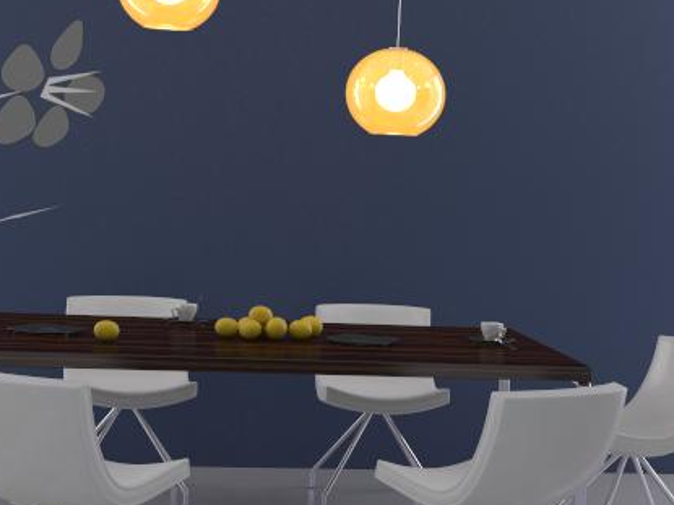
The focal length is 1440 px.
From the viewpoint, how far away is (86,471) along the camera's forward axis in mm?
3871

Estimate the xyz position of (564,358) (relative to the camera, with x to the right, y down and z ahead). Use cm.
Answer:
(78, 36, 494)

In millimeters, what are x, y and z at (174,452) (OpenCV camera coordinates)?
(-738, 908, 6660)

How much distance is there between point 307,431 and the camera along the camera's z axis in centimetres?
673

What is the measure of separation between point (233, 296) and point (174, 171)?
2.07 feet

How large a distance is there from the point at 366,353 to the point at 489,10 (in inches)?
97.0

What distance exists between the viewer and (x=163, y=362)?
455 centimetres

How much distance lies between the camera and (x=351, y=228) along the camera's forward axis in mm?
6694

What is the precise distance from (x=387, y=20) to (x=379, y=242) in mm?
1036

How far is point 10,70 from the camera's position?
255 inches

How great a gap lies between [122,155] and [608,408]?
3127 millimetres

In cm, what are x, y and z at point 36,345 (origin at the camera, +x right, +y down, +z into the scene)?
(-96, 29, 467)

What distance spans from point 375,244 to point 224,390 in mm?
965

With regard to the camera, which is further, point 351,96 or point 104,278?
point 104,278

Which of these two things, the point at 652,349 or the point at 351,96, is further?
the point at 652,349

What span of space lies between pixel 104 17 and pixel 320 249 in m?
1.44

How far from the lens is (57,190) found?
652 cm

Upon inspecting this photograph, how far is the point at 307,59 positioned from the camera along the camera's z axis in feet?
21.7

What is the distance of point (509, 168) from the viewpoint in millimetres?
6764

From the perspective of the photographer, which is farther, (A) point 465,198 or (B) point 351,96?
(A) point 465,198

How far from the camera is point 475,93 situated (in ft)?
22.1
